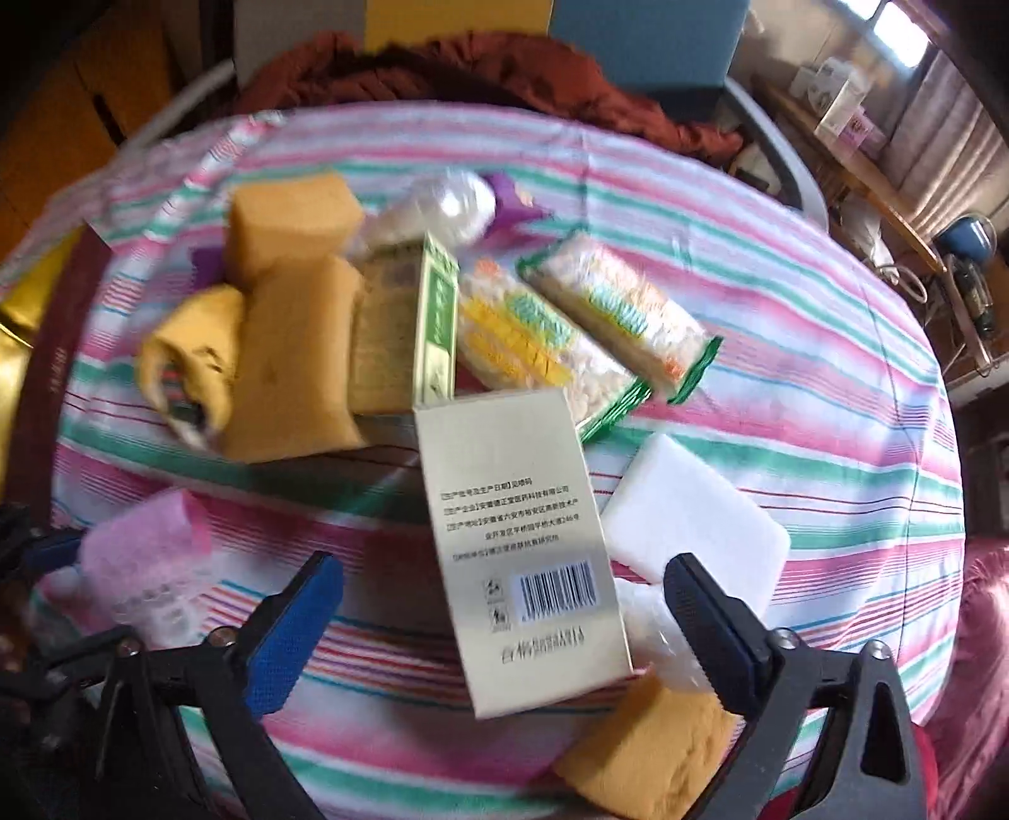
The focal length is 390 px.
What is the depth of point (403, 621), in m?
0.141
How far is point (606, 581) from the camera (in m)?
0.108
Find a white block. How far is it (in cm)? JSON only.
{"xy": [694, 524], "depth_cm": 14.8}
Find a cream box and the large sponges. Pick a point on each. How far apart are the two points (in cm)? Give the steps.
Cream box: at (524, 543), depth ≈ 10.8 cm
Large sponges: at (291, 354), depth ≈ 11.7 cm
Difference across the image ≈ 9.9 cm
Depth difference = 11.7 - 10.8 = 0.9 cm
Straight-line distance = √(difference across the image² + depth difference²) = √(9.9² + 0.9²) = 9.9 cm
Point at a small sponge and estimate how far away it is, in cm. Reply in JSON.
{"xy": [650, 751], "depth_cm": 10.1}
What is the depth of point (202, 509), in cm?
14.2
